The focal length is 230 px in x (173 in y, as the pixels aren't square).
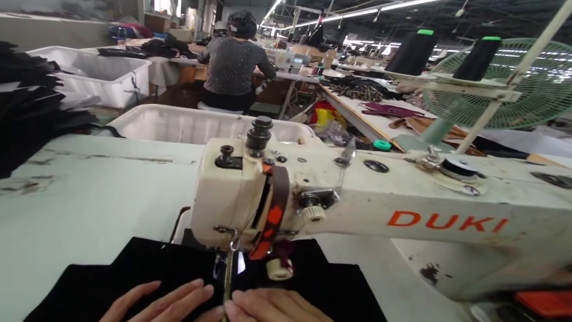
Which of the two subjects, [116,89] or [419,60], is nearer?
[419,60]

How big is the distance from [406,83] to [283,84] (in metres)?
1.845

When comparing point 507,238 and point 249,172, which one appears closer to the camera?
point 249,172

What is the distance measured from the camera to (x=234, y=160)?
0.172 metres

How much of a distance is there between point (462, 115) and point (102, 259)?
0.959 m

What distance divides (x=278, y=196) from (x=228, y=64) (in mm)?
1344

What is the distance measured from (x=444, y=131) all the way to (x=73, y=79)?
1829 millimetres

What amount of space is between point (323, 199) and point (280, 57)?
184.7 cm

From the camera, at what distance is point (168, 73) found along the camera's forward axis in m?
1.487

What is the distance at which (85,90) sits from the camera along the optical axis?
110.7 centimetres

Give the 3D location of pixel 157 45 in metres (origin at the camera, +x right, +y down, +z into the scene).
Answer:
(-0.987, -1.159, 1.442)

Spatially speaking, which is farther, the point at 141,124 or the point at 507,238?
the point at 141,124

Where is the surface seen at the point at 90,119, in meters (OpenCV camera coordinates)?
(-0.477, -0.128, 0.488)

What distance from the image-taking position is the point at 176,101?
6.515 feet

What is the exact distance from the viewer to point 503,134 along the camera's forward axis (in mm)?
2061

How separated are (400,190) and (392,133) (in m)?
0.912

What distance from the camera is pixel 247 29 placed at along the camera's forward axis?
3.923 ft

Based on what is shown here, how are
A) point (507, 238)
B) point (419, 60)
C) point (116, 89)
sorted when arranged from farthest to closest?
point (116, 89)
point (419, 60)
point (507, 238)

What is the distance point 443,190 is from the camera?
21.2 centimetres

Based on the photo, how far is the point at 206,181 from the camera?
0.532 ft

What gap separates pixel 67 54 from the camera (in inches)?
48.30

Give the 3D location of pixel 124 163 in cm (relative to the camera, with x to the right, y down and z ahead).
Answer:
(-29.9, 0.9, 40.2)

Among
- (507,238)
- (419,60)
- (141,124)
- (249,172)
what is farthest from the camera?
(141,124)
